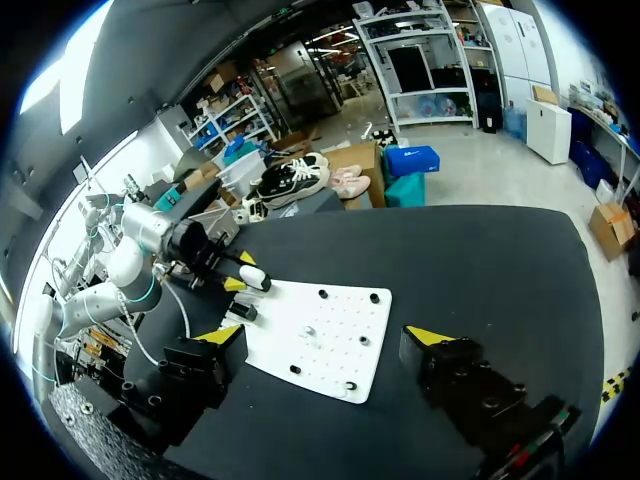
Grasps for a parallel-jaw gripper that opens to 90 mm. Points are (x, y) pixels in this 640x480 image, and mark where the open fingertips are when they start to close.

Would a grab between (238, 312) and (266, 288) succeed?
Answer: No

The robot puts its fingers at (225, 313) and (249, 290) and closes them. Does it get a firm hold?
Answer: No

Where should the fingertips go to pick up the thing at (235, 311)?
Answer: [[240, 327], [253, 301]]

